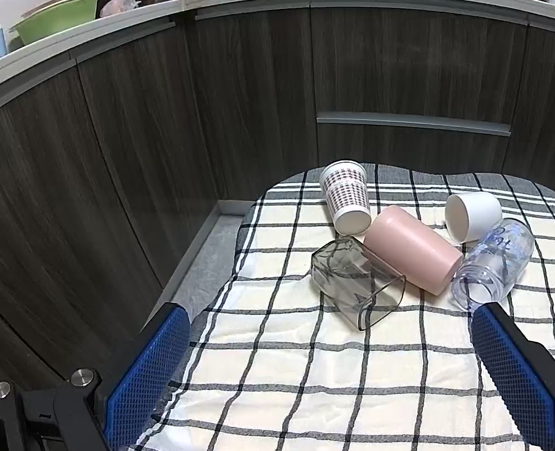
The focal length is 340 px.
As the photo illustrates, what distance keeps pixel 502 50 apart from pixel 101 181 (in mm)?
1056

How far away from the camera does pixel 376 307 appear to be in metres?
0.373

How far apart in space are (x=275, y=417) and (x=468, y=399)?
188mm

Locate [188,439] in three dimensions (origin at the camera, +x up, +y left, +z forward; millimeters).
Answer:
(-205, 94, 277)

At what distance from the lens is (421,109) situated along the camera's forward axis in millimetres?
870

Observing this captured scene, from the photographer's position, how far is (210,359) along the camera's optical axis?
349 mm

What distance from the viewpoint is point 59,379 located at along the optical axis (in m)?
0.557

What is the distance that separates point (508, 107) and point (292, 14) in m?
0.669

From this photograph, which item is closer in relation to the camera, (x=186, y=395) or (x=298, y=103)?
(x=186, y=395)

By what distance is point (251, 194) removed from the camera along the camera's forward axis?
123.6cm

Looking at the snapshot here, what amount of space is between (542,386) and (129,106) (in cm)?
87.5

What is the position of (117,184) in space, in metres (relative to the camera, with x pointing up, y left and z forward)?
(0.092, 0.384, 0.747)

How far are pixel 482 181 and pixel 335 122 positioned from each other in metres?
0.535

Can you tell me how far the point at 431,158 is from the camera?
948mm

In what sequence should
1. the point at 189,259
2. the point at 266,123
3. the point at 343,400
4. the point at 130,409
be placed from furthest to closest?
1. the point at 189,259
2. the point at 266,123
3. the point at 343,400
4. the point at 130,409

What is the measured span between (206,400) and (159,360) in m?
0.263

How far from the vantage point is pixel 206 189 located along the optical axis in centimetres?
118.8

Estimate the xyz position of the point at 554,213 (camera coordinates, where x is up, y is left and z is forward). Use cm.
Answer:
(1.6, -46.2, 43.6)

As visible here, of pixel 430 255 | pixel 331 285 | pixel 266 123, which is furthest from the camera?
pixel 266 123

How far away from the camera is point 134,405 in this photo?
7.4cm

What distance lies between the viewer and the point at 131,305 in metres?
0.824

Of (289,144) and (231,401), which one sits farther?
(289,144)
